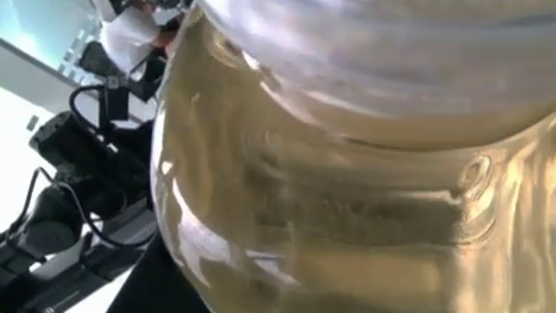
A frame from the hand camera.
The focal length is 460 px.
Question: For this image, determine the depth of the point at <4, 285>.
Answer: 59.2 centimetres

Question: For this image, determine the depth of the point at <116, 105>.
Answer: 54.3 centimetres

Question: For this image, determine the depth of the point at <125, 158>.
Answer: 54.2 centimetres

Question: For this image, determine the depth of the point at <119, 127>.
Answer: 54.6 centimetres

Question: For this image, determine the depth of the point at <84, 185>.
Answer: 53.9 centimetres

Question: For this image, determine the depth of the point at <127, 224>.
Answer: 56.3 centimetres

